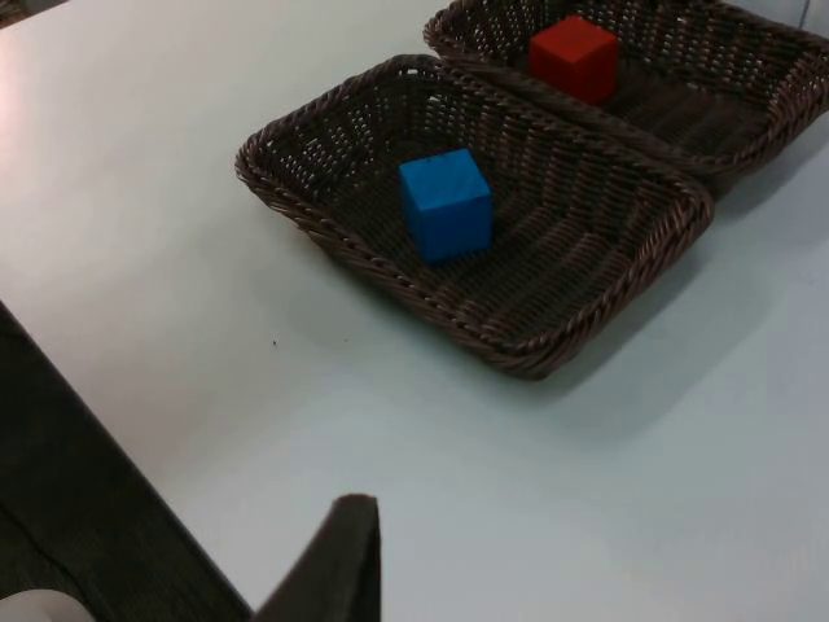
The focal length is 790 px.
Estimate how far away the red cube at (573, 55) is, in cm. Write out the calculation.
Actual span: about 7.4 cm
Endpoints: (535, 36), (617, 77)
Span in pixels = sqrt((617 - 535)^2 + (77 - 36)^2) = 92 px
Distance = focal length * actual span / span in pixels = 790 * 7.4 / 92 = 63.5 cm
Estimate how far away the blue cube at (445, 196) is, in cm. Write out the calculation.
Actual span: about 6.9 cm
Endpoints: (436, 156), (460, 255)
Span in pixels = sqrt((460 - 436)^2 + (255 - 156)^2) = 102 px
Distance = focal length * actual span / span in pixels = 790 * 6.9 / 102 = 53.4 cm
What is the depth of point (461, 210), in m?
0.51
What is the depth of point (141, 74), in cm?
75.5
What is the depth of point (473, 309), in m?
0.51
